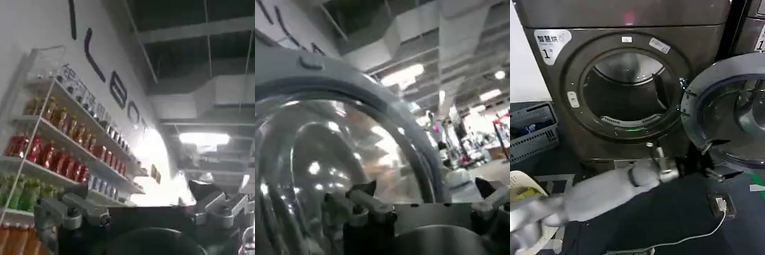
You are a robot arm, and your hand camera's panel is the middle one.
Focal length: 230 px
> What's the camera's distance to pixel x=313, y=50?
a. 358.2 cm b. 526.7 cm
a
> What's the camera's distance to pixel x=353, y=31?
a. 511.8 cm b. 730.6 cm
a
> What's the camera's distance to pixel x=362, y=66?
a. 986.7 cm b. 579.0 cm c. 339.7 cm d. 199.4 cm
b
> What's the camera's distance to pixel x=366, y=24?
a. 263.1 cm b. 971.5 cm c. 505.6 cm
c
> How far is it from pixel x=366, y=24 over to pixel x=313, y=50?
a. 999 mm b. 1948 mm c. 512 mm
b
